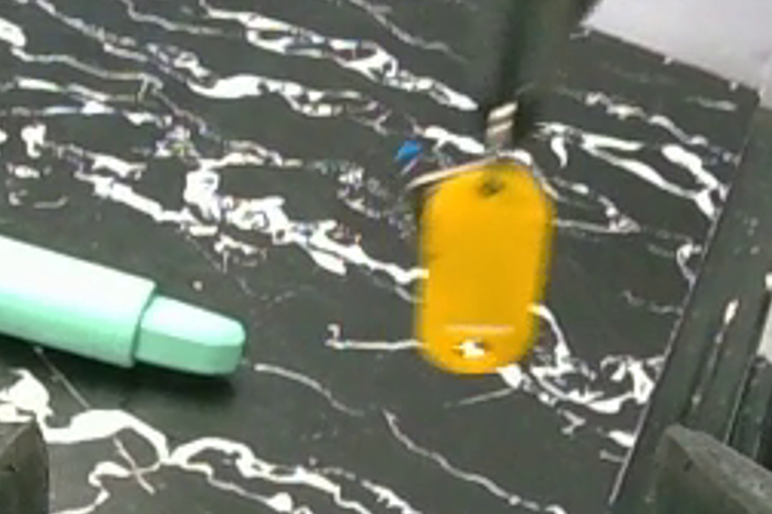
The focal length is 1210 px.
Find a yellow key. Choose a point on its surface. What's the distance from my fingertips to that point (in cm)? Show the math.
Where the fingertips would meet: at (348, 456), depth ≈ 14.9 cm
Yellow key: at (485, 215), depth ≈ 21.3 cm
Forward = object depth - fingertip depth = 21.3 - 14.9 = 6.4 cm
Right of the fingertips ≈ 2.4 cm
Down from the fingertips ≈ -3.5 cm
Straight-line distance = √(forward² + right² + down²) = √(6.4² + 2.4² + (-3.5)²) = 7.7 cm
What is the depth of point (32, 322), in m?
0.421
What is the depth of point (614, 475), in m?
0.441
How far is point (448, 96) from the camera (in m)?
0.604
